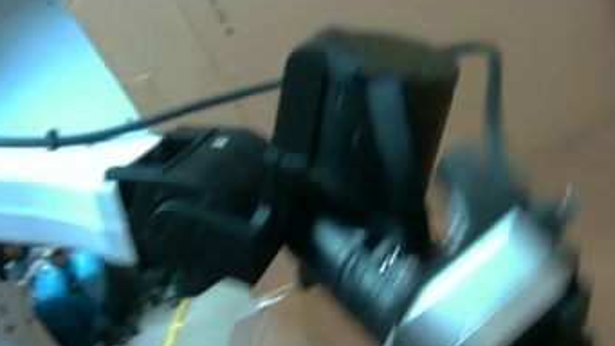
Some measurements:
Is the surface at (x=556, y=251) or the surface at (x=464, y=83) the nearer one?
The surface at (x=556, y=251).

Is the surface at (x=206, y=114) or the surface at (x=314, y=274) the nearer one?
The surface at (x=314, y=274).

Tell me the distance from the viewpoint to the surface at (x=599, y=13).
39.0 in.

The surface at (x=597, y=63) is how far from the camera?
39.9 in.

How far do you reckon the surface at (x=464, y=83) is from the surface at (x=457, y=118)?
2.4 in.

Kindly provide the distance between the surface at (x=314, y=274) and the surface at (x=206, y=114).
28.7 in.

What's the distance from my viewpoint to the surface at (x=457, y=118)?
40.4 in.

Could you tell me how far apart the surface at (x=599, y=13) and the surface at (x=556, y=251) really are?
38.7 in.

